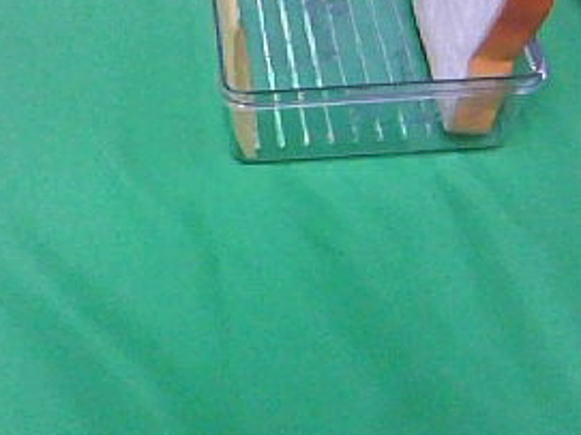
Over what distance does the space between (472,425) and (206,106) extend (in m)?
0.182

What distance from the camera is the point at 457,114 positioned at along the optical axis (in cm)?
45.5

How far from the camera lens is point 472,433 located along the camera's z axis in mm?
392

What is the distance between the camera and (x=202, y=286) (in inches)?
16.56

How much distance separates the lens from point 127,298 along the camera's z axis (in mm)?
414

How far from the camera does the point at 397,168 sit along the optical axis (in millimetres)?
462

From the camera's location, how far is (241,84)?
449 mm

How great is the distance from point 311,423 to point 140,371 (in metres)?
0.066

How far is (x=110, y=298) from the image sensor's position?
414 mm

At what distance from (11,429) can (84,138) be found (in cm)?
13.8

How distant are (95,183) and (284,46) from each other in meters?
0.118

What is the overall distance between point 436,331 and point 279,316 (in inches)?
2.38

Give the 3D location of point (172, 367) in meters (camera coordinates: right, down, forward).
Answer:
(-0.044, 0.056, 0.399)

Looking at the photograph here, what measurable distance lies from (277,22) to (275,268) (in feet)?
0.466

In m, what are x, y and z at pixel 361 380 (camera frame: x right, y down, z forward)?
(0.026, 0.061, 0.401)

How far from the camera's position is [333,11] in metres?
0.518

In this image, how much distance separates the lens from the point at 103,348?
0.401 meters

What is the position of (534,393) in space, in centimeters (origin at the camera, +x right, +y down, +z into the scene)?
(9.0, 6.5, 40.4)
